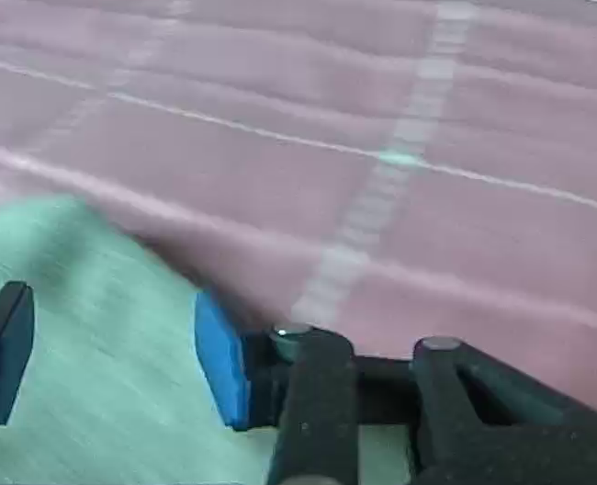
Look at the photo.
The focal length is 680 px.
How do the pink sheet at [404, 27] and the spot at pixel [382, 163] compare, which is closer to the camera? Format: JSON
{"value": "spot at pixel [382, 163]"}
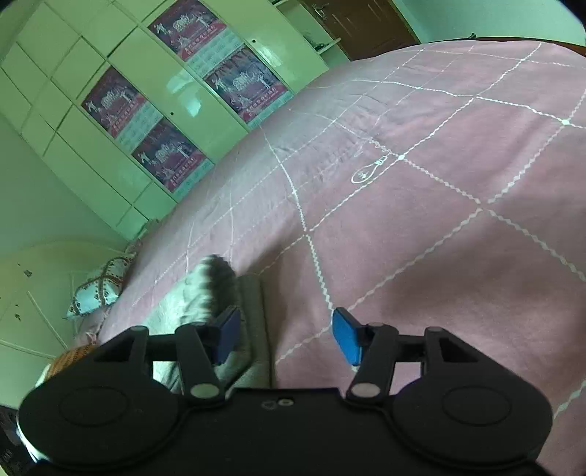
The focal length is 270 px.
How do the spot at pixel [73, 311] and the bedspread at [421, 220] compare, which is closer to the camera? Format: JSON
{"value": "bedspread at [421, 220]"}
